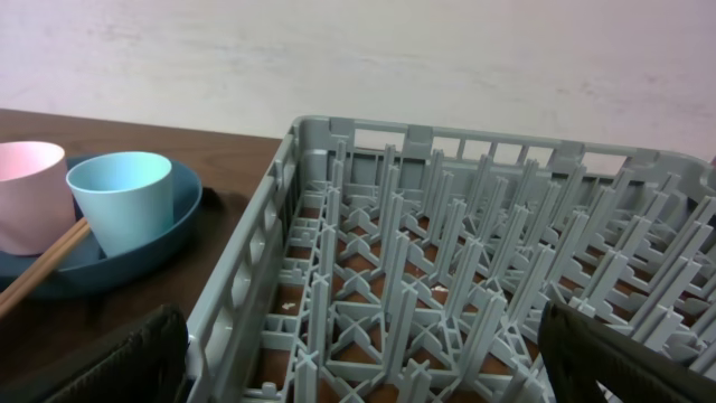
<question>From the wrist camera view, how far is the blue plate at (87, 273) from the fingertips?
Options: 26.1cm | 5.8cm | 12.3cm | 55.4cm</question>
<answer>26.1cm</answer>
<question>what's the forward distance to the blue cup at (113, 194) from the fingertips along the gripper's axis
Options: 8.3cm | 17.6cm | 37.4cm</question>
<answer>17.6cm</answer>
<question>Sideways, where's the pink cup at (36, 195) compared to the fingertips?
Options: 25.8cm right | 25.8cm left</question>
<answer>25.8cm left</answer>
<question>In image terms, is the blue cup at (113, 194) left of the end effector?
Options: Yes | No</question>
<answer>Yes</answer>
<question>Find the distance between the pink cup at (36, 195) and the camera.
Options: 20.5cm | 29.0cm</question>
<answer>29.0cm</answer>
